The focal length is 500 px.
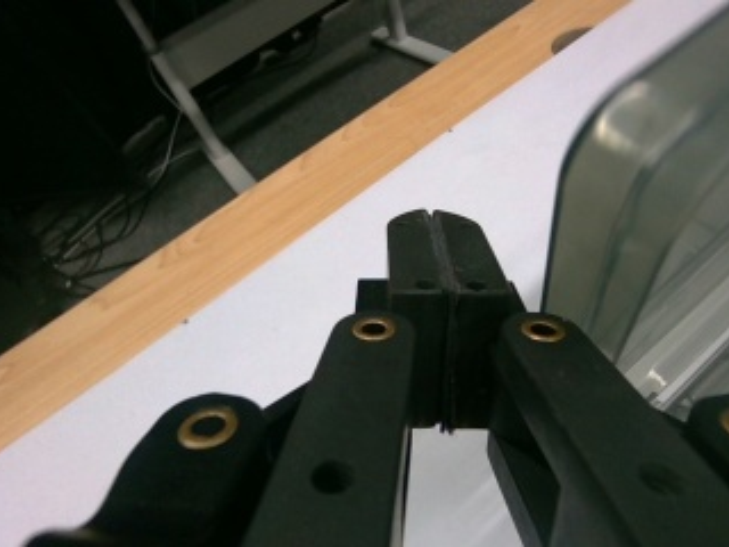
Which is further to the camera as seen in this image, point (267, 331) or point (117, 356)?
point (117, 356)

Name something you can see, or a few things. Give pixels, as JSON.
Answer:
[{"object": "lid", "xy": [700, 194]}]

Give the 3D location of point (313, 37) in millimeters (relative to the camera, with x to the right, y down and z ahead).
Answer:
(-199, -934, 1968)

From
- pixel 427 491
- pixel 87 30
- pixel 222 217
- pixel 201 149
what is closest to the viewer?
pixel 427 491

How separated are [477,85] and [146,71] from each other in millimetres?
1441

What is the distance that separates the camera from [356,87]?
168.2cm

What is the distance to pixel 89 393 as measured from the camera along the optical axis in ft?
0.89

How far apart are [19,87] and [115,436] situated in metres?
1.33

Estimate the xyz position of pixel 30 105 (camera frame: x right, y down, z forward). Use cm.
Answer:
(-82.4, -41.6, 127.3)

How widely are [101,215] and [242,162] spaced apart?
0.48 metres

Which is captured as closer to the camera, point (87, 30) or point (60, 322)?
point (60, 322)

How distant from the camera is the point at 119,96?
163.2cm

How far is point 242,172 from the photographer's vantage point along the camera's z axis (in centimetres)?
151.3

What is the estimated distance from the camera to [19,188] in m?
1.48

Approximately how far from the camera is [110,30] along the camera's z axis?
1.42 meters

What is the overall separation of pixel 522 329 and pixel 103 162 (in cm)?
155.3

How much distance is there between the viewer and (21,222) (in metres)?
1.64

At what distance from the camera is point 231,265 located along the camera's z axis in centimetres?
33.1
